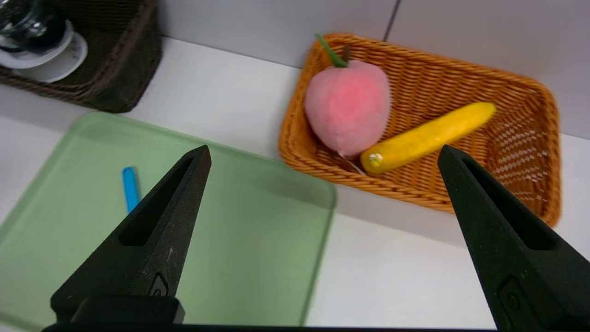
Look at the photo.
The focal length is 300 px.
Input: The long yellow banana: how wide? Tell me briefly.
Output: It's about 38 mm across.
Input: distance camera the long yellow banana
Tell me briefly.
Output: 369 mm, roughly.
